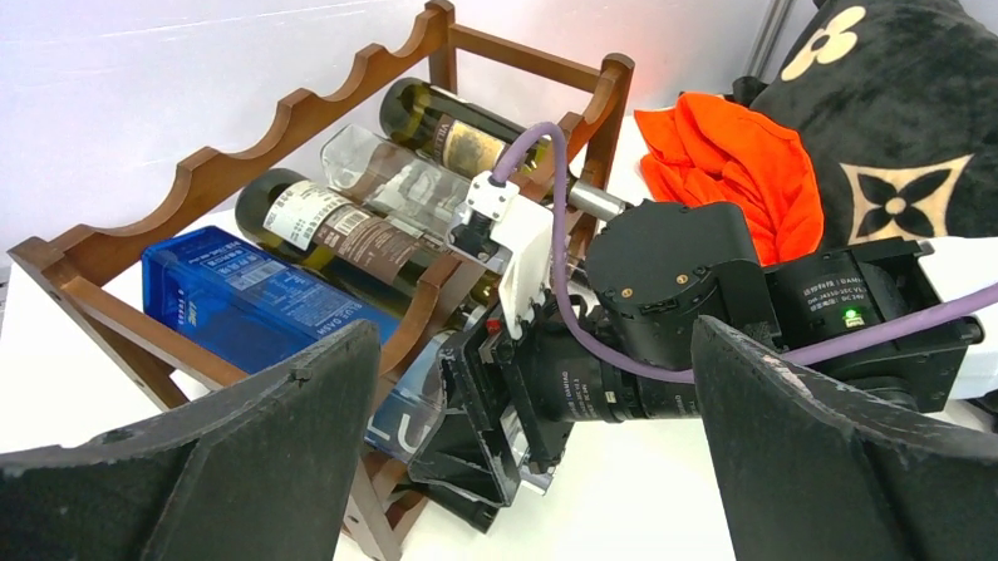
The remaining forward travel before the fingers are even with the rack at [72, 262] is 12.0cm.
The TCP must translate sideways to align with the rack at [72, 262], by 27.1cm left.
